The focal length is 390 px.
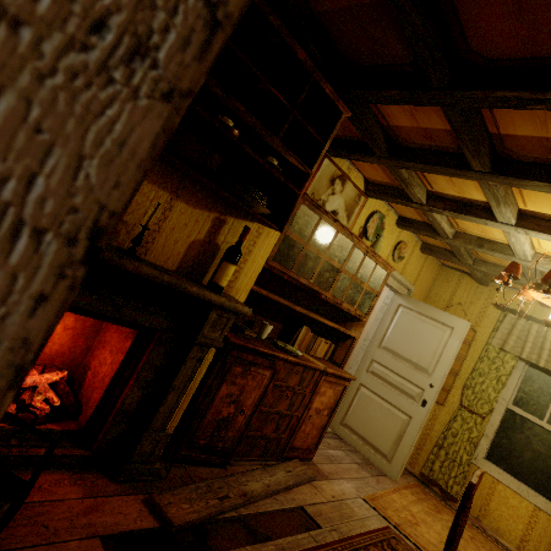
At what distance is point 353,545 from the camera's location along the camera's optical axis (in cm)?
305

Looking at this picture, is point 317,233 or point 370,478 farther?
point 370,478

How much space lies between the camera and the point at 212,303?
2.48 meters

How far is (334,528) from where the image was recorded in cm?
318

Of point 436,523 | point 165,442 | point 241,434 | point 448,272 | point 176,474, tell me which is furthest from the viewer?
point 448,272

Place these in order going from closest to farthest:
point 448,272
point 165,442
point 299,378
point 165,442
point 299,378
point 448,272

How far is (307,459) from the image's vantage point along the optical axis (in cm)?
416

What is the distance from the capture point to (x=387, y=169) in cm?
367

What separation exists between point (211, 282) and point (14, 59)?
2.29 m

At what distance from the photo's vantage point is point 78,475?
241cm

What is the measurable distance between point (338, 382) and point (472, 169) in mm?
2431

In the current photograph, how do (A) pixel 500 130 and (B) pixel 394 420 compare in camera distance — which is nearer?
(A) pixel 500 130

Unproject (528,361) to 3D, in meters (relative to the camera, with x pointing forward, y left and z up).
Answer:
(4.94, -3.31, -1.12)

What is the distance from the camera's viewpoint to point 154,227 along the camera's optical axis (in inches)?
91.0

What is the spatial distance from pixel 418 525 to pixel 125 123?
4654 mm

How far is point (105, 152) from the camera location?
0.34 m

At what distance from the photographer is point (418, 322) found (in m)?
5.13

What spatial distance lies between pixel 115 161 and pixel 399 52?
2.22 m

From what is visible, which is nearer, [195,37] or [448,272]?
[195,37]

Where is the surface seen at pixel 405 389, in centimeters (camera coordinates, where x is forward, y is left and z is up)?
(496, -167, -143)

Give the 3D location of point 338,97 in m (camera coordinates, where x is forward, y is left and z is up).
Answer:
(2.41, -0.41, 1.15)

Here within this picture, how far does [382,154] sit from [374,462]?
377cm

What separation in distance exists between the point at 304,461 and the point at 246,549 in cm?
171
